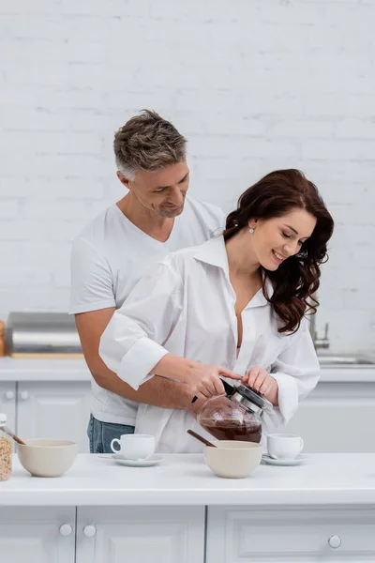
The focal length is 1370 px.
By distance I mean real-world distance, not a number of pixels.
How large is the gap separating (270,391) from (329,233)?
19.9 inches

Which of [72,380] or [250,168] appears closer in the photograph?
[72,380]

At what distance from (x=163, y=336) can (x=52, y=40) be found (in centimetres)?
321

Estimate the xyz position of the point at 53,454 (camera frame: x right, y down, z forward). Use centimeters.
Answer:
(-30, 39, 307)

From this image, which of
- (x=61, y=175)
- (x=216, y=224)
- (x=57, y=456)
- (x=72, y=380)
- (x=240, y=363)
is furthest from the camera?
(x=61, y=175)

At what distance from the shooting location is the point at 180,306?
3.75 metres

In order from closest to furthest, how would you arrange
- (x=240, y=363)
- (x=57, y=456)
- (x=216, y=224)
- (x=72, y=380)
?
(x=57, y=456) < (x=240, y=363) < (x=216, y=224) < (x=72, y=380)

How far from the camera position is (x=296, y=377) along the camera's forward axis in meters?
3.93

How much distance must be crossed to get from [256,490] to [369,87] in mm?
4366

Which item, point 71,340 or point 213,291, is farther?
point 71,340

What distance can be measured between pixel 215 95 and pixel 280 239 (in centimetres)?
326

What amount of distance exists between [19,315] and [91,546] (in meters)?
3.28

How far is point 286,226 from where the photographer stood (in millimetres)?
3714

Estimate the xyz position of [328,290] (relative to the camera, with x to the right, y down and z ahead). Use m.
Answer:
(0.72, 0.05, 7.03)

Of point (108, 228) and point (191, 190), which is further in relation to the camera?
point (191, 190)

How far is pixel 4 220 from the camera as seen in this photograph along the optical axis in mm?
6634

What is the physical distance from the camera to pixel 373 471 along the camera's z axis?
135 inches

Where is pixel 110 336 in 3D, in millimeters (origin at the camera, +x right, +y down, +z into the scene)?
(-206, 146, 3659)

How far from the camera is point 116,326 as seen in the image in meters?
3.64

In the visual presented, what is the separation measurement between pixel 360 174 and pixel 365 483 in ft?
13.3

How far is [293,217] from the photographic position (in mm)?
3720

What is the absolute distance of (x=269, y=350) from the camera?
3.87 meters

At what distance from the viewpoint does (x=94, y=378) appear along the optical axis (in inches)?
165
